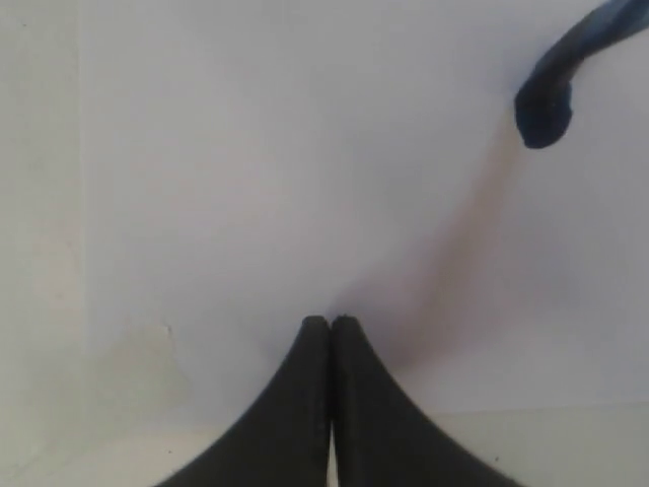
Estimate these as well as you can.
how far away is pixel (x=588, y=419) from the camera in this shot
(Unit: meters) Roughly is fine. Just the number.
0.14

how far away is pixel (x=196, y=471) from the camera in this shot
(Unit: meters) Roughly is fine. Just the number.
0.06

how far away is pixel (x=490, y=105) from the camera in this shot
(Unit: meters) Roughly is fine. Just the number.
0.13

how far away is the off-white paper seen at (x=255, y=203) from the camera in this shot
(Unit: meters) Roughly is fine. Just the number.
0.13

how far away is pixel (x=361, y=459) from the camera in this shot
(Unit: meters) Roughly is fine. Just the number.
0.06

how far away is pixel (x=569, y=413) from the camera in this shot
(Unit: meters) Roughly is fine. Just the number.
0.13

